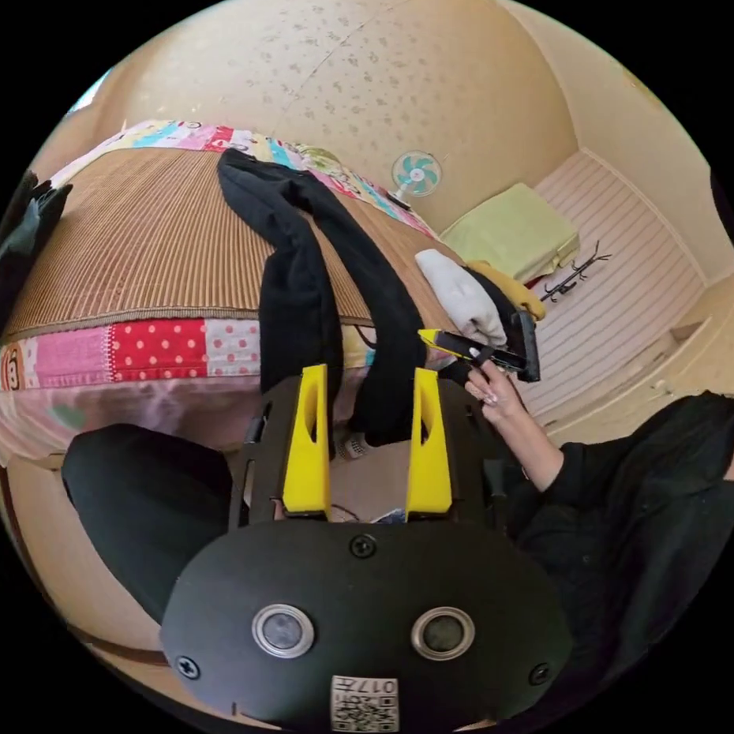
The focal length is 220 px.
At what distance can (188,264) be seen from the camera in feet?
0.848

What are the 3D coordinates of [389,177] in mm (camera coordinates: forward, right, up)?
(1583, 188, 1698)

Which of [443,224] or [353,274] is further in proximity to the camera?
[443,224]

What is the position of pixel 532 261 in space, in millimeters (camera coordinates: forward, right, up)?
(1808, 1725, 1126)

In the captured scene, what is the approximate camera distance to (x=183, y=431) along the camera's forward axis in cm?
31.9

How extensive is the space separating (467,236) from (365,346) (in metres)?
2.625

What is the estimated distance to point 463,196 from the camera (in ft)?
6.356

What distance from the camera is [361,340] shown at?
0.404 metres

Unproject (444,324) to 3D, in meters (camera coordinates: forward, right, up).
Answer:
(0.649, 0.236, 0.130)

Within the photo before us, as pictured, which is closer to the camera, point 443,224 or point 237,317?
point 237,317

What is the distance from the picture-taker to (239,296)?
0.931 ft

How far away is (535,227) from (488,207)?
2.019ft

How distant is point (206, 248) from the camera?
294 millimetres

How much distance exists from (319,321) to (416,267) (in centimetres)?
65.6

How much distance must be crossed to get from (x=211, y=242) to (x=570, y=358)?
3186 millimetres

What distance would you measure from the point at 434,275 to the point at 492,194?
2.430 metres

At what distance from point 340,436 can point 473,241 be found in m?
2.530

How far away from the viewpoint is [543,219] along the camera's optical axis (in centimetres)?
162.3

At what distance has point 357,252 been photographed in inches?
21.66

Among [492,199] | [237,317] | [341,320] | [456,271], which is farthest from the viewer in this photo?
[492,199]

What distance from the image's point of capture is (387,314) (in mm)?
449

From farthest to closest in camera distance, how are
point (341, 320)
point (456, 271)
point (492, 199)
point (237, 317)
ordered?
point (492, 199) > point (456, 271) > point (341, 320) > point (237, 317)

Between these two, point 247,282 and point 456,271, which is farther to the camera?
point 456,271
